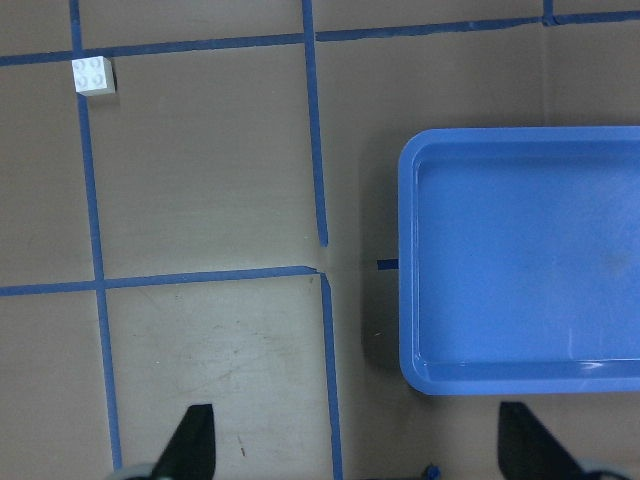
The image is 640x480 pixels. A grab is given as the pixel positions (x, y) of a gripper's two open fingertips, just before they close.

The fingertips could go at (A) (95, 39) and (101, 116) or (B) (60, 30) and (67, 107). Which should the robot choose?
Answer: A

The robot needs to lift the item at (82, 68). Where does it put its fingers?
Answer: [[69, 81], [122, 74]]

